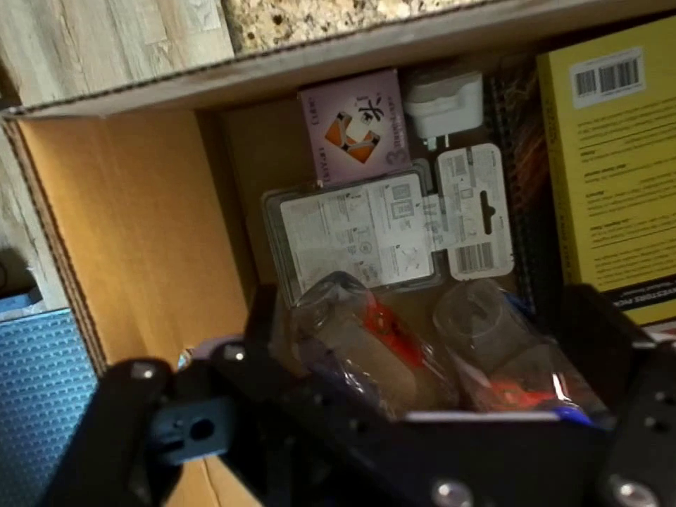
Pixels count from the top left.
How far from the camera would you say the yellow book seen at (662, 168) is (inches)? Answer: Maybe 13.4 inches.
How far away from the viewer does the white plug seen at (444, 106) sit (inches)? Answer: I'd say 12.4 inches.
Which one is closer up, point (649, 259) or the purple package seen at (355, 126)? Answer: Should be the purple package seen at (355, 126).
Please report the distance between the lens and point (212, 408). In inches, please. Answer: Depth: 4.4 inches.
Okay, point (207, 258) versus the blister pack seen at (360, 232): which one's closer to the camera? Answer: That's point (207, 258).
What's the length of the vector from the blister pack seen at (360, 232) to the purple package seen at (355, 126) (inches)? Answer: It comes to 3.0 inches.
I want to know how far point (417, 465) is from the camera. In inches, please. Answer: About 2.9 inches from the camera.
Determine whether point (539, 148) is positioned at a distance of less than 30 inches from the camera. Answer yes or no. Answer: Yes.
